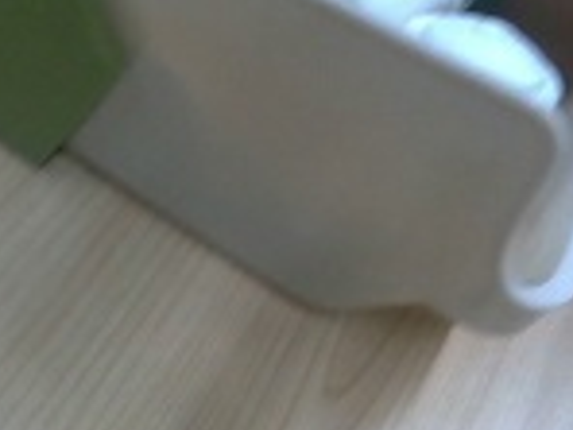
Prompt: Depth to the point at (98, 5), please.
[A] 0.05 metres
[B] 0.12 metres
[C] 0.19 metres
[D] 0.07 metres
Response: [C] 0.19 metres

Prompt: the point at (358, 29) or the point at (230, 180) nearer to camera
[A] the point at (358, 29)
[B] the point at (230, 180)
Response: [A] the point at (358, 29)

Prompt: Depth-wise, which is further back, the point at (9, 137) or the point at (307, 153)?
[A] the point at (307, 153)
[B] the point at (9, 137)
Response: [B] the point at (9, 137)

Prompt: I need the actual distance from the point at (358, 29) to the point at (129, 273), not the on-screen one.
[A] 0.12 metres
[B] 0.19 metres
[C] 0.07 metres
Response: [A] 0.12 metres

Prompt: Camera-to-point at (32, 168) range?
[A] 0.41 metres
[B] 0.26 metres
[C] 0.16 metres
Response: [B] 0.26 metres

